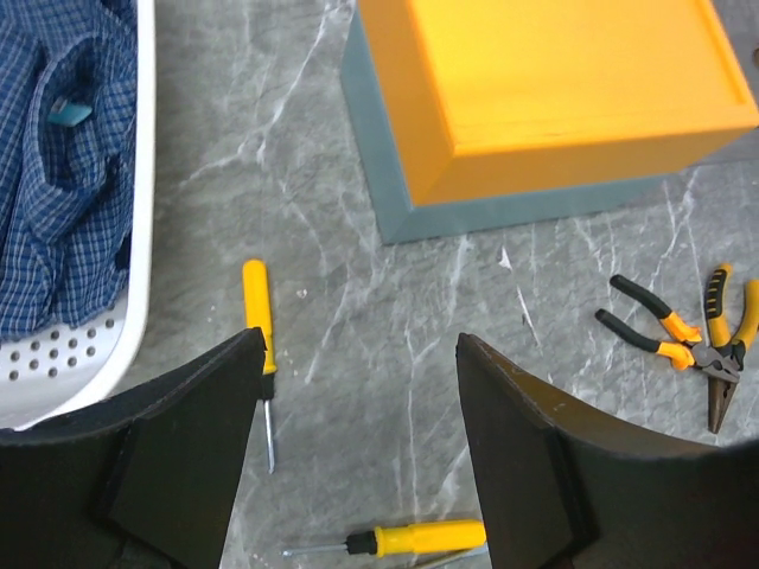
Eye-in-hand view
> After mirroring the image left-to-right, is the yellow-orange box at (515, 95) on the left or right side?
left
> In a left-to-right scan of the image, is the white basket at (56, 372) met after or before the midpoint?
before
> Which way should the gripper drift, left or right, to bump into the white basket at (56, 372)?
left
